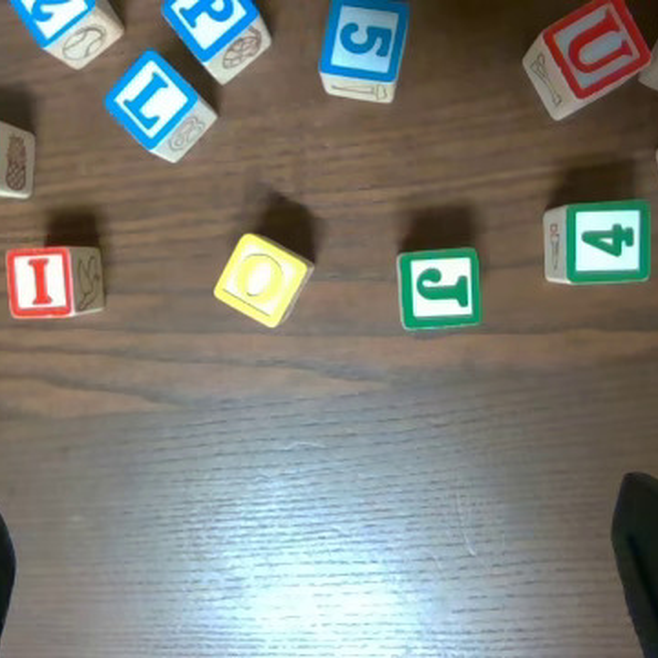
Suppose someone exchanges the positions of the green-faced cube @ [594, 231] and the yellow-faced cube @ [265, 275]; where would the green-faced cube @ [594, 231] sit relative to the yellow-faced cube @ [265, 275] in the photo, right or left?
left

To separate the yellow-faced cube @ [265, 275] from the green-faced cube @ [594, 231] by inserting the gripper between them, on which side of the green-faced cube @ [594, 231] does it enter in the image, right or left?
left

